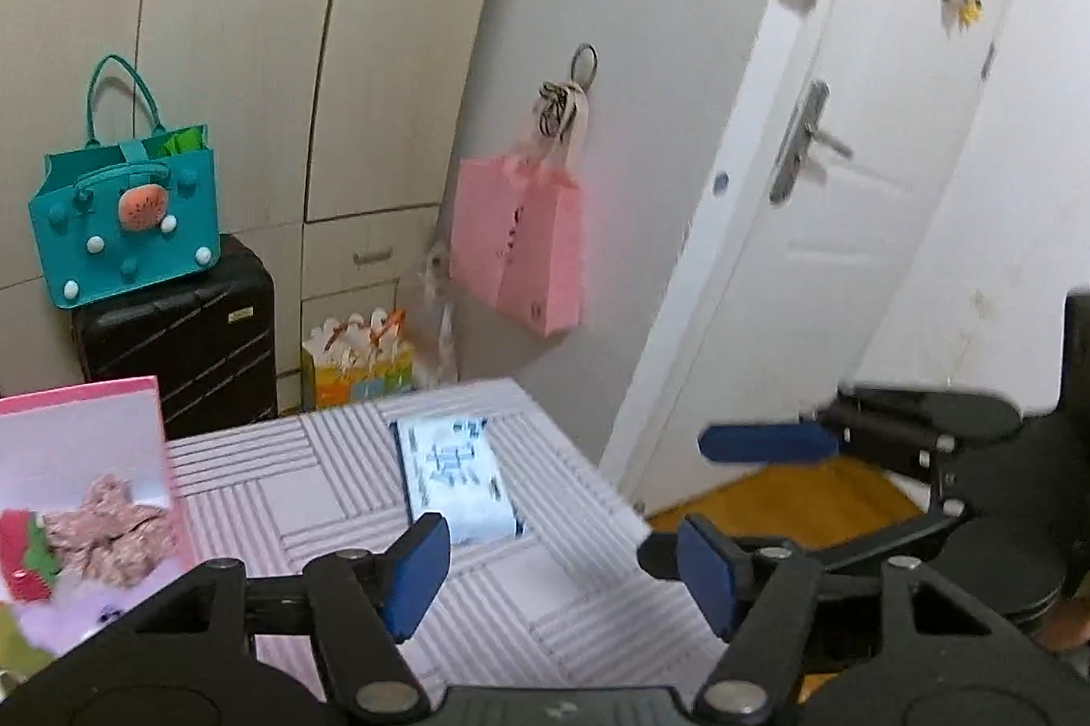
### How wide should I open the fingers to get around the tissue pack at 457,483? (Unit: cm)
Approx. 7.8cm.

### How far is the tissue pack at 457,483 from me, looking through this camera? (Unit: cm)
Approx. 45.8cm.

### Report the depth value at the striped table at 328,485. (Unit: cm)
Approx. 43.6cm.

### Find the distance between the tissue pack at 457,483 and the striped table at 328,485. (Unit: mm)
Approx. 102mm.

